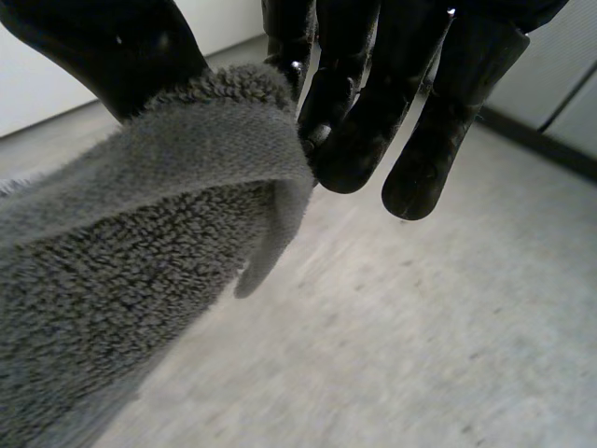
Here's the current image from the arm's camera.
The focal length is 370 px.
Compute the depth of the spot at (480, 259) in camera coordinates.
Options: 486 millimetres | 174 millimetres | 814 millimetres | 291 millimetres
814 millimetres
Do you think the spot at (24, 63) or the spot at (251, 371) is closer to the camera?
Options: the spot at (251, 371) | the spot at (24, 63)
the spot at (251, 371)
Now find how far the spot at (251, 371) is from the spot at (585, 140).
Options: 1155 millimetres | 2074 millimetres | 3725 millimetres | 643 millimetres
1155 millimetres
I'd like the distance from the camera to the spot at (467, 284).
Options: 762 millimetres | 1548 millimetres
762 millimetres
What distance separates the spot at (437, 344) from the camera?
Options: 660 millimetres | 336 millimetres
660 millimetres
